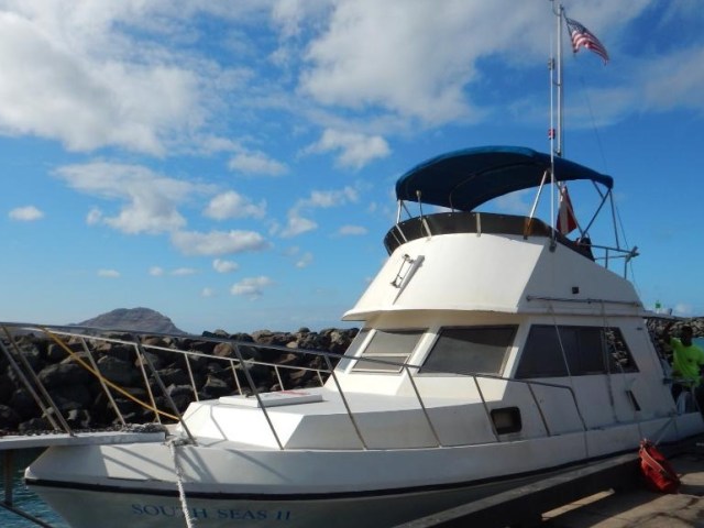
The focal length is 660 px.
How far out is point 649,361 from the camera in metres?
7.78

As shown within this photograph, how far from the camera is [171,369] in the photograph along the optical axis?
16.1 metres

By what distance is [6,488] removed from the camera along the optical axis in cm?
457

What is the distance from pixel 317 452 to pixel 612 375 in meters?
3.86

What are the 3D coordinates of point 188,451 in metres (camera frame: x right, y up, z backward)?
(-1.18, -1.36, -4.76)

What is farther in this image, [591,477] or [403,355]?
[403,355]

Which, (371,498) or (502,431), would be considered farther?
(502,431)

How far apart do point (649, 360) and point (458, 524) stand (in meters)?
4.38

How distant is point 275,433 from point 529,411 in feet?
8.58

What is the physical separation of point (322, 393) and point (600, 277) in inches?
136

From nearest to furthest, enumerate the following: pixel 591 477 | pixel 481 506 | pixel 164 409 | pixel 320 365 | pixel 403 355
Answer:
1. pixel 481 506
2. pixel 591 477
3. pixel 403 355
4. pixel 164 409
5. pixel 320 365

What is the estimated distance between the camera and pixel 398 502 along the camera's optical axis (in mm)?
5148

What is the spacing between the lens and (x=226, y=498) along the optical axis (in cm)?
467

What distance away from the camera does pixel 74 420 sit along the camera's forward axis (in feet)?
43.5

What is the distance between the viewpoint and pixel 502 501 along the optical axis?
16.0 ft

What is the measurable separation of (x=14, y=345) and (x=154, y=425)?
1457 mm

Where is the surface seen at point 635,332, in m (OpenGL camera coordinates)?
(3.38, -0.82, -7.77)

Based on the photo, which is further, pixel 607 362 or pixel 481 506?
pixel 607 362

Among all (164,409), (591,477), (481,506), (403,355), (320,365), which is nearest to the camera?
(481,506)

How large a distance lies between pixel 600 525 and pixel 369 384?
257 cm

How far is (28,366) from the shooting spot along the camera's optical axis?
4448 mm

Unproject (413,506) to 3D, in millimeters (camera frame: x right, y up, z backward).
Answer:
(489, -1939, -5236)

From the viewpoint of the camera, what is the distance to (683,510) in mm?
5401
